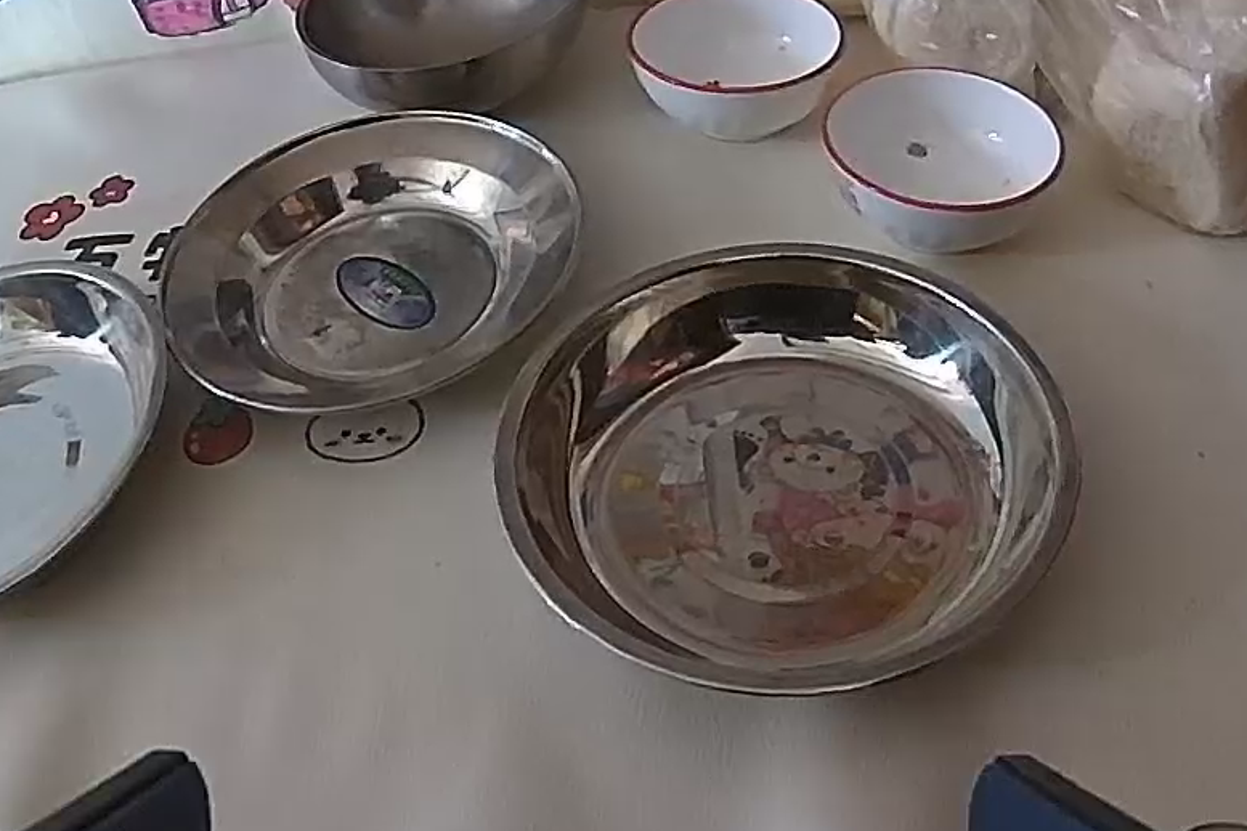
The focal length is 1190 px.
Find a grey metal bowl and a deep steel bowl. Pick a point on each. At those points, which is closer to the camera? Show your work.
Grey metal bowl: pixel (463, 10), depth ≈ 50.6 cm
Deep steel bowl: pixel (775, 467), depth ≈ 35.5 cm
Depths: 35.5 < 50.6
Answer: deep steel bowl
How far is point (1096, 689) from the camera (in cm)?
30.4
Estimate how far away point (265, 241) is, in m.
0.453
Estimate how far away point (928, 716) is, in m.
0.307
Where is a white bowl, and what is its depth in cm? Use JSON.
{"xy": [739, 55], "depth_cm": 49.6}
